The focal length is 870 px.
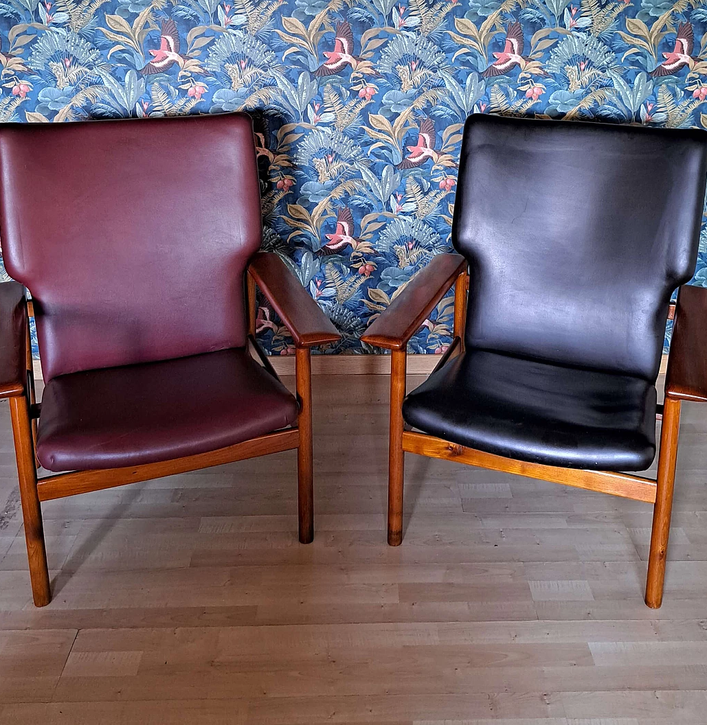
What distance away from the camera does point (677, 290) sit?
2198mm

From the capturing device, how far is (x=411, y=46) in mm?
2487

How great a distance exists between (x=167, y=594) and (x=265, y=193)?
1.29m

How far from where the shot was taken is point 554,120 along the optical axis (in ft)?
7.09

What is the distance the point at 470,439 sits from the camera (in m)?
1.82

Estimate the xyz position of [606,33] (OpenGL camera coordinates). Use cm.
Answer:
(72, 93, -247)

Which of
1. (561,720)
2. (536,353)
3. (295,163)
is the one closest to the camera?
(561,720)

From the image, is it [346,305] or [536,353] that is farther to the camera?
[346,305]

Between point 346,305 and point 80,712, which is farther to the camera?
point 346,305

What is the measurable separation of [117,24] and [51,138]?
560mm

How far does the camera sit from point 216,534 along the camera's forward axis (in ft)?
6.89

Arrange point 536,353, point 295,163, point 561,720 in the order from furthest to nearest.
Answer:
point 295,163
point 536,353
point 561,720

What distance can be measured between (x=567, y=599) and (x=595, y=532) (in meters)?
0.28

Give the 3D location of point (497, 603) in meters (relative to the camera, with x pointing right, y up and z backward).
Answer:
(0.31, -0.52, -1.87)

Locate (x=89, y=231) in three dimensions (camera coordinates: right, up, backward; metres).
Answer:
(-0.63, 0.31, -2.08)

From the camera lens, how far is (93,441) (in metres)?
1.73

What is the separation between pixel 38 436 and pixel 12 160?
69cm

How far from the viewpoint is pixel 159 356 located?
2160 millimetres

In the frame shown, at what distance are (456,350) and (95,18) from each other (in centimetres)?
136

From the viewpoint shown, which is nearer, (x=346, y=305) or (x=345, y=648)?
(x=345, y=648)

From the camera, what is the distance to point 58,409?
186 centimetres

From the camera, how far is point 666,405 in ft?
5.66

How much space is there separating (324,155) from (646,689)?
67.2 inches
